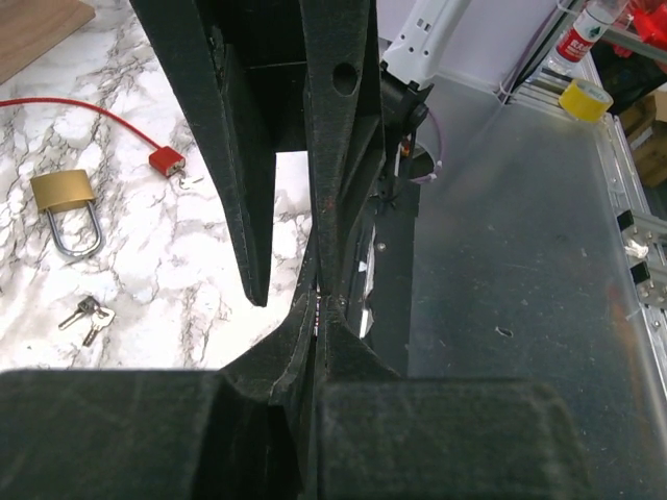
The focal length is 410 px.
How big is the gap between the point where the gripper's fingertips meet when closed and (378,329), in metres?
0.356

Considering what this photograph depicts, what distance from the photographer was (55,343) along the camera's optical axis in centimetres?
39.5

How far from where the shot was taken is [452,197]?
0.642 meters

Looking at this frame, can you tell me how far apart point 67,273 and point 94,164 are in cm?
15.3

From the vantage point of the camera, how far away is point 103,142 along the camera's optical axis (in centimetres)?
52.4

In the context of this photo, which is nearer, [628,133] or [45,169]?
[45,169]

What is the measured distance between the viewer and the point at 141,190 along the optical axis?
50.4 cm

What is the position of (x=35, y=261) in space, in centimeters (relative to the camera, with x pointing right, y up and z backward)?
(-31.8, -0.7, -42.8)

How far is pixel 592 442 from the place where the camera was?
1.618ft

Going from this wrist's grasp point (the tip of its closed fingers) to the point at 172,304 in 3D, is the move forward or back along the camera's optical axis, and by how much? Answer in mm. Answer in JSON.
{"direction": "forward", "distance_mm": 294}

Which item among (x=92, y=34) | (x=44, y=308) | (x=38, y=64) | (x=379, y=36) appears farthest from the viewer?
(x=379, y=36)

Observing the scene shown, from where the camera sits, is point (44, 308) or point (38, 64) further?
point (38, 64)

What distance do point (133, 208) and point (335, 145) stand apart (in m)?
0.431

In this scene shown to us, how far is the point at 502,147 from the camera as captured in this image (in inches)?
29.23

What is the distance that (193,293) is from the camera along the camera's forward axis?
45.6 cm

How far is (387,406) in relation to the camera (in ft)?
0.103

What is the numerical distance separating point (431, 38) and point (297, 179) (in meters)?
0.246

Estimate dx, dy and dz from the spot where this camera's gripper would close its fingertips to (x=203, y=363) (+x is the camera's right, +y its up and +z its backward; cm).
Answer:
(-13.1, -9.3, -27.3)

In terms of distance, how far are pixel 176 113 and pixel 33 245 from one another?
0.261 m

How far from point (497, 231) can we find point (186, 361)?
48.0 centimetres

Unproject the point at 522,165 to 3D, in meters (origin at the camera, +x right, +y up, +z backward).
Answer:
(0.336, 0.162, -0.732)

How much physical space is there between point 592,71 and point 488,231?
67.3 cm

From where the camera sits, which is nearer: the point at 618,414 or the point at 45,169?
the point at 45,169

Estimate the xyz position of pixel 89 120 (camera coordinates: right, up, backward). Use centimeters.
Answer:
(-32.8, 17.9, -53.6)

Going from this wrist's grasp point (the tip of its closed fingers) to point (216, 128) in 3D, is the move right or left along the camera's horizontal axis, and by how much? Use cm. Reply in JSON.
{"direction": "left", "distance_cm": 3.4}

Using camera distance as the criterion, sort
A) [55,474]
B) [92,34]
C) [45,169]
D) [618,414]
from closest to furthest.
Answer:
[55,474] < [45,169] < [618,414] < [92,34]

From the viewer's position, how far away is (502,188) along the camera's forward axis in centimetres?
68.5
